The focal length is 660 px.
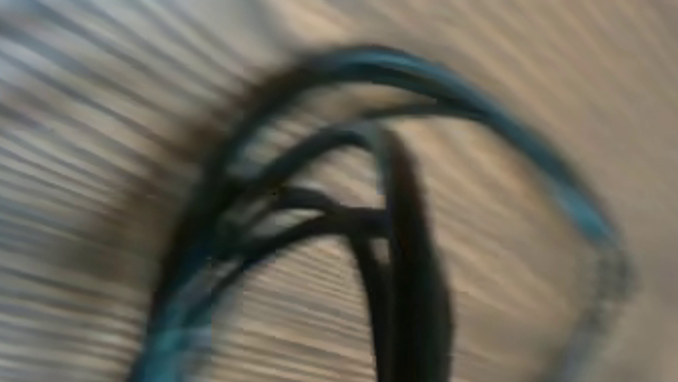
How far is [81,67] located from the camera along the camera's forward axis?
0.443 feet

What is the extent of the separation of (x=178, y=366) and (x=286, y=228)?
0.155 feet

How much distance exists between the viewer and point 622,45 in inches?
10.07

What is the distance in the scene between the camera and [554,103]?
9.54 inches

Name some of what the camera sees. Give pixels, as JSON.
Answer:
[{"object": "cables", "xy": [405, 276]}]

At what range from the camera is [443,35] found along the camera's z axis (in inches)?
7.56

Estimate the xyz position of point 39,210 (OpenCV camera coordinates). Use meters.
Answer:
(-0.061, 0.004, 0.140)

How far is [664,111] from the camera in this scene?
1.000 ft

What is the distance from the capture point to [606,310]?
13.94 inches

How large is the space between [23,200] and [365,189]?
0.290 ft

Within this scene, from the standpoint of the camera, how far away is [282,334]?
19.9cm

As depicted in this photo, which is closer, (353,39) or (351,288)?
(353,39)

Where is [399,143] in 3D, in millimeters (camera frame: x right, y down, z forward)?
(18, -14, 195)

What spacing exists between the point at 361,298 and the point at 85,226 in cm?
9.5

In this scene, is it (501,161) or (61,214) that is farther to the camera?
(501,161)

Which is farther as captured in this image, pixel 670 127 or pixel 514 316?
pixel 670 127

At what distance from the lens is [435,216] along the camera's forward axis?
0.731 feet

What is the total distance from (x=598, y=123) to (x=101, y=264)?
0.671ft
